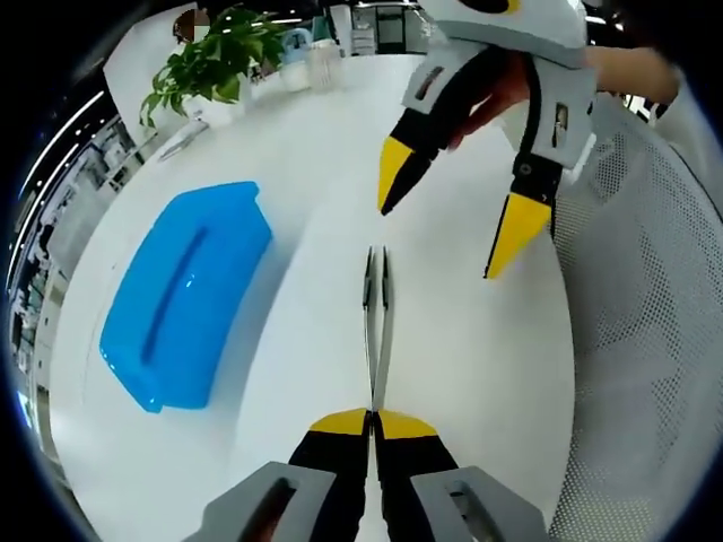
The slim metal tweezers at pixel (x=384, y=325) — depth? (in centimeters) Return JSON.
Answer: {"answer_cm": 14.7}
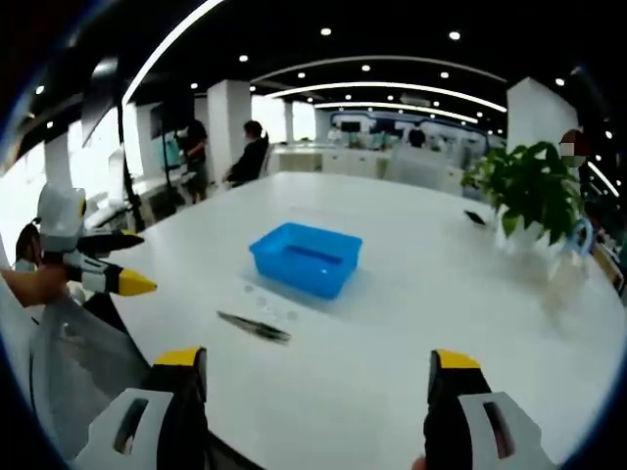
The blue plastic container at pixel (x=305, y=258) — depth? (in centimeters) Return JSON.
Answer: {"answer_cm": 40.6}
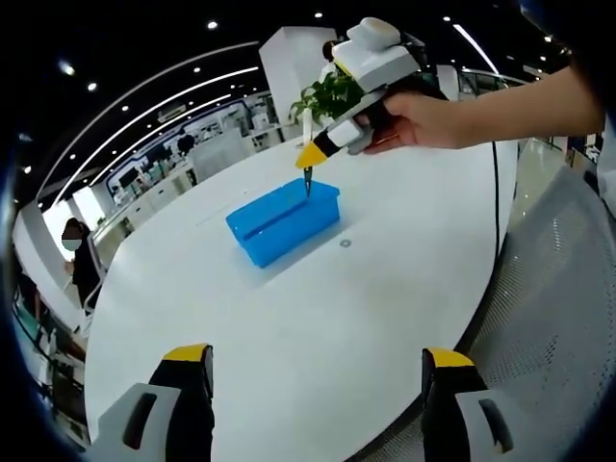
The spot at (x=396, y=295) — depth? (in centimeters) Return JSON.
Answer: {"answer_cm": 20.8}
